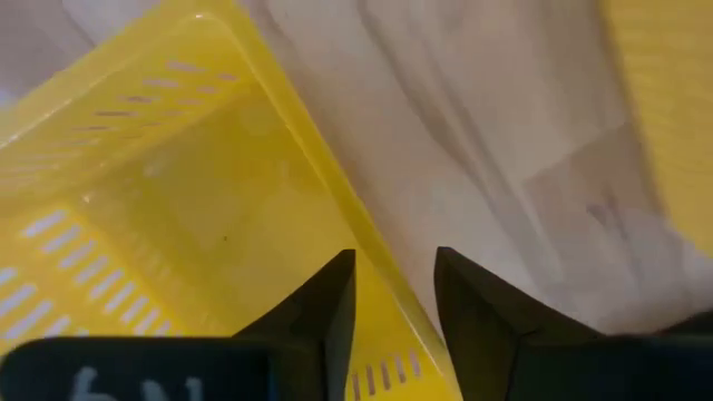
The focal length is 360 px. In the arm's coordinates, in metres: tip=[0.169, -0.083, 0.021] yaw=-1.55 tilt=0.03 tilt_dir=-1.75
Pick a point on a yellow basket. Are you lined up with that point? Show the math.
Yellow basket: at (182, 206)
Spot straight below the gripper: (385, 216)
Error right in the picture ~ -0.076 m
Error up in the picture ~ 0.008 m
Picture right, in the arm's axes = (cos(yaw), sin(yaw)) = (cos(-1.55), sin(-1.55)) = (0.021, -1.000)
Picture up, in the arm's axes = (-sin(yaw), cos(yaw)) = (1.000, 0.021)
Move = error right * picture right + error up * picture up = -0.076 * (0.021, -1.000) + 0.008 * (1.000, 0.021) = (0.006, 0.076) m
Goal = tip + move = (0.169, -0.083) + (0.006, 0.076) = (0.175, -0.007) m
Length of the move = sqrt(0.006**2 + 0.076**2) = 0.076 m
Lined up (within 0.02 m)? 0.076 >= 0.02, so no
